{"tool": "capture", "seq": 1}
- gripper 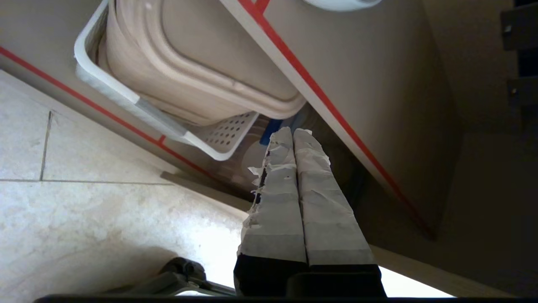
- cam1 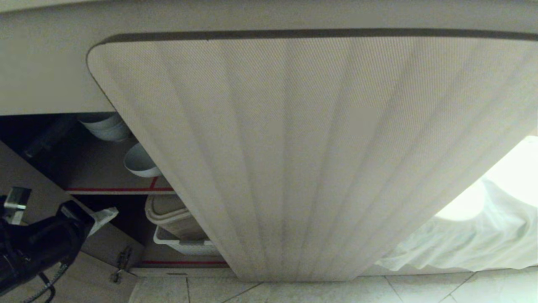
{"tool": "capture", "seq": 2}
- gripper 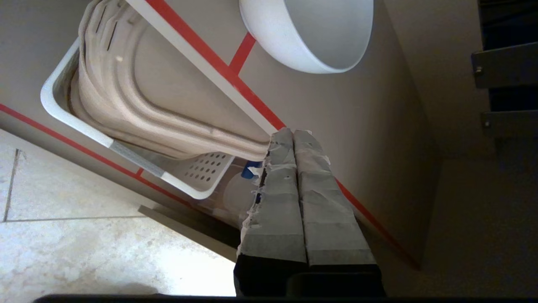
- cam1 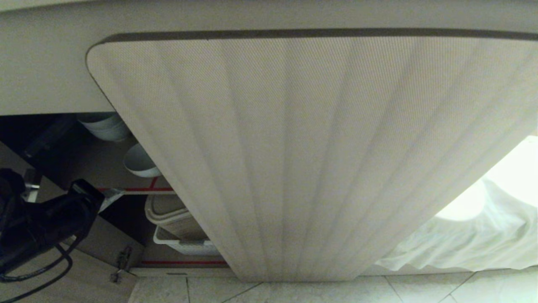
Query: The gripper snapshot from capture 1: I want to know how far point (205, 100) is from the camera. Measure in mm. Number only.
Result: 394
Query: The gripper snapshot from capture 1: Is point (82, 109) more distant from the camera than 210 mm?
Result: yes
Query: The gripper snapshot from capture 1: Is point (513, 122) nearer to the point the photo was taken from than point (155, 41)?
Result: no
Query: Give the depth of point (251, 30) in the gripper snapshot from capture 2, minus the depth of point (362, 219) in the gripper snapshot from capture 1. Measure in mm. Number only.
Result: -457
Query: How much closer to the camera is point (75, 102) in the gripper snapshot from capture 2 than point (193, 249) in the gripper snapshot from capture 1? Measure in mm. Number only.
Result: 423
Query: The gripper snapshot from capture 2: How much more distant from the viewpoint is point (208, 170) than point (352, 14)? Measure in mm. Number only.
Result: 266
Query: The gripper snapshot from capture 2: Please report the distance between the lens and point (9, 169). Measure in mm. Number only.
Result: 466
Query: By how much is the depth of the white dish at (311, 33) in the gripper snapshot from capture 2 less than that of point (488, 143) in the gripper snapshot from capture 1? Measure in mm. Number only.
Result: 347
